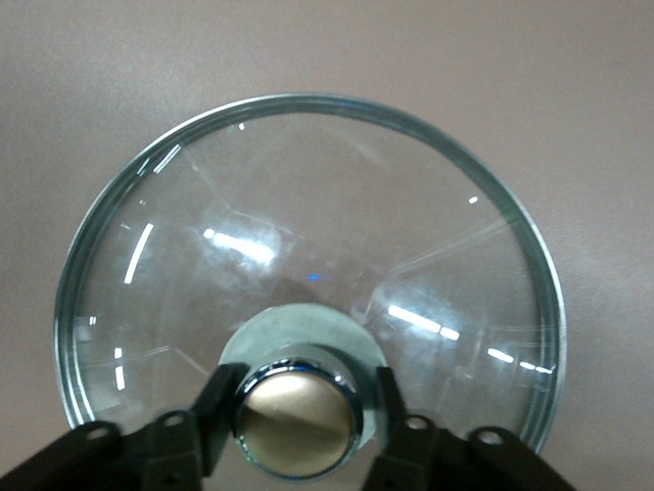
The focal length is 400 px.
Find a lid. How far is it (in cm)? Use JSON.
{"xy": [337, 204], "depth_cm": 18.5}
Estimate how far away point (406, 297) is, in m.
0.190
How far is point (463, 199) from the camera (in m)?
0.185
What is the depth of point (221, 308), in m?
0.191
